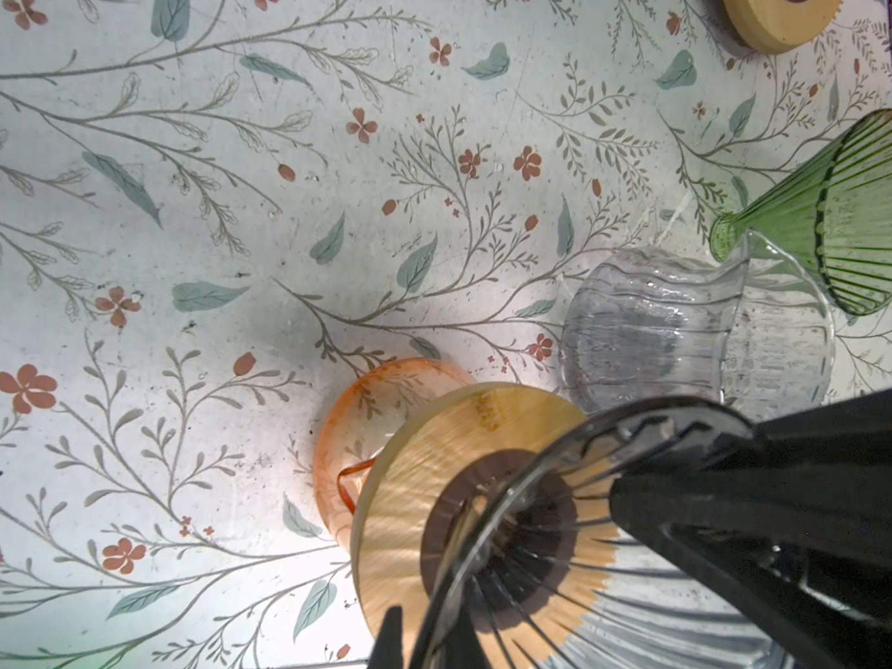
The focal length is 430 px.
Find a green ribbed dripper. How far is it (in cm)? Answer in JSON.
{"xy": [846, 214], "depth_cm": 25.8}
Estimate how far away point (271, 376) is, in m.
0.208
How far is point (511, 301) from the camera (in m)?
0.247
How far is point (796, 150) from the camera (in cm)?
30.9
